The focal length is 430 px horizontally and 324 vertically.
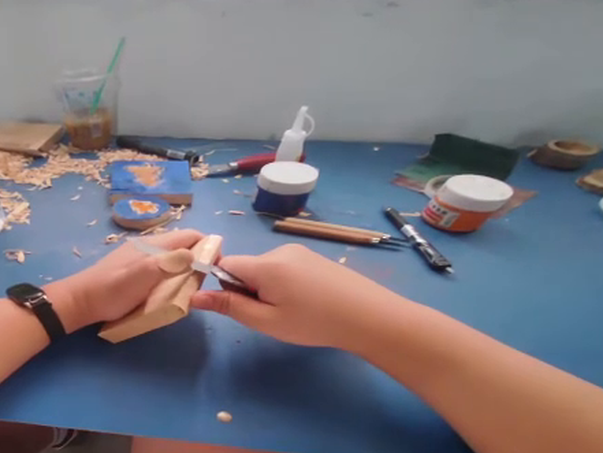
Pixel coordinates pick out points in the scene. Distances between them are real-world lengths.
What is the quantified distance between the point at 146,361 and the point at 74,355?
57 millimetres

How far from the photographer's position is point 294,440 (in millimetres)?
275

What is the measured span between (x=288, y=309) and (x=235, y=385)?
0.095 meters

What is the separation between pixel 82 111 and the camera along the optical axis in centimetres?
59.9

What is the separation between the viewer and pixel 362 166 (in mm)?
708

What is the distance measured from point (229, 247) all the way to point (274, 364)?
0.592 feet

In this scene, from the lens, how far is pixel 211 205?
21.12 inches

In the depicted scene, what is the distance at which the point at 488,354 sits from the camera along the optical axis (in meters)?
0.279

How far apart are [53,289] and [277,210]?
30.6 centimetres

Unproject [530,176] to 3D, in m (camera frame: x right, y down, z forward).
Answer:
(0.278, -0.068, 0.753)

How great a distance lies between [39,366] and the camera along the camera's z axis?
10.16 inches

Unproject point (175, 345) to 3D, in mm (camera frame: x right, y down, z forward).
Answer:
(-91, 120, 317)

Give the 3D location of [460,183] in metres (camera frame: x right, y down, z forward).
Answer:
(0.154, -0.049, 0.577)

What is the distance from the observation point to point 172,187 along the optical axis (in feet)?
1.723

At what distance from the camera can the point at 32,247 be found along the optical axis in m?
0.397

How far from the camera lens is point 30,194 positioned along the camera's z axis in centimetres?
49.3
